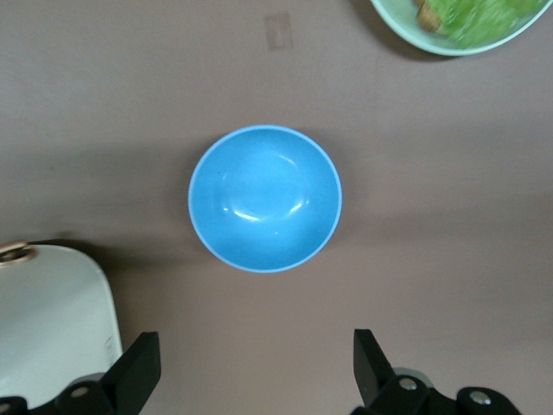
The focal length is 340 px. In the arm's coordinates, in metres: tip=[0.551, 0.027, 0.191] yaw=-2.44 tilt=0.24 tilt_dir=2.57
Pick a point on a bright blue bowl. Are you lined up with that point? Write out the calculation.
Bright blue bowl: at (264, 198)
Going straight down, the gripper lands at: (255, 217)
Error right in the picture ≈ 0.010 m
Error up in the picture ≈ 0.019 m
Picture right, in the arm's axes = (cos(yaw), sin(yaw)) = (cos(-2.44), sin(-2.44)) = (-0.764, -0.645)
Picture up, in the arm's axes = (-sin(yaw), cos(yaw)) = (0.645, -0.764)
Move = error right * picture right + error up * picture up = 0.010 * (-0.764, -0.645) + 0.019 * (0.645, -0.764) = (0.005, -0.021) m
Target = tip + move = (0.551, 0.027) + (0.005, -0.021) = (0.556, 0.006) m
Distance to move = sqrt(0.005^2 + (-0.021)^2) = 0.022 m
Lined up (within 0.02 m)? 0.022 >= 0.02, so no
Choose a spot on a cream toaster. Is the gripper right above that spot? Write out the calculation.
Cream toaster: at (52, 321)
Going straight down, the gripper lands at: (255, 217)
Error right in the picture ≈ -0.166 m
Error up in the picture ≈ -0.054 m
Picture right, in the arm's axes = (cos(yaw), sin(yaw)) = (cos(-2.44), sin(-2.44)) = (-0.764, -0.645)
Picture up, in the arm's axes = (-sin(yaw), cos(yaw)) = (0.645, -0.764)
Move = error right * picture right + error up * picture up = -0.166 * (-0.764, -0.645) + (-0.054) * (0.645, -0.764) = (0.092, 0.148) m
Target = tip + move = (0.551, 0.027) + (0.092, 0.148) = (0.643, 0.175) m
Distance to move = sqrt(0.092^2 + 0.148^2) = 0.174 m
Lined up (within 0.02 m)? 0.174 >= 0.02, so no
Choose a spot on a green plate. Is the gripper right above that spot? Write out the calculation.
Green plate: at (406, 30)
Going straight down, the gripper lands at: (255, 217)
Error right in the picture ≈ 0.138 m
Error up in the picture ≈ 0.169 m
Picture right, in the arm's axes = (cos(yaw), sin(yaw)) = (cos(-2.44), sin(-2.44)) = (-0.764, -0.645)
Picture up, in the arm's axes = (-sin(yaw), cos(yaw)) = (0.645, -0.764)
Move = error right * picture right + error up * picture up = 0.138 * (-0.764, -0.645) + 0.169 * (0.645, -0.764) = (0.004, -0.218) m
Target = tip + move = (0.551, 0.027) + (0.004, -0.218) = (0.555, -0.191) m
Distance to move = sqrt(0.004^2 + (-0.218)^2) = 0.218 m
Lined up (within 0.02 m)? 0.218 >= 0.02, so no
